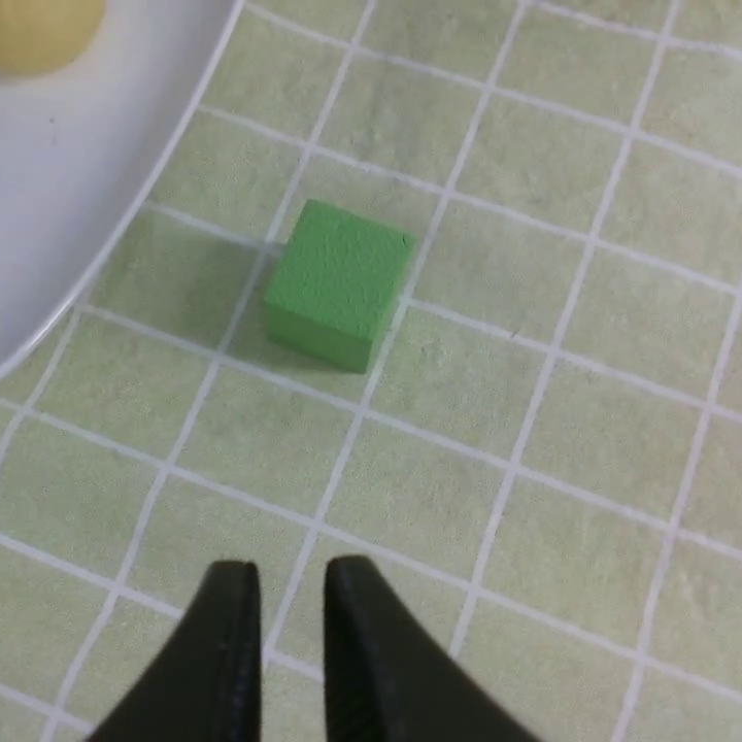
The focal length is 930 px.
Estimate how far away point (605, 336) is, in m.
0.29
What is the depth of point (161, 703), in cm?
8.2
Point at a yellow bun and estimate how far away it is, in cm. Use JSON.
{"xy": [22, 37], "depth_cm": 29.5}
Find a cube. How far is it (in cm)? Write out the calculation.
Pixel: (334, 290)
Endpoints: (309, 354), (361, 217)
Span in the image = √((361 - 309)² + (354 - 217)²) = 147 px
True span ≈ 4.4 cm
Depth = focal length · true span / span in the image = 930 · 4.4 / 147 = 27.8 cm
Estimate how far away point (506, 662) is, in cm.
26.6
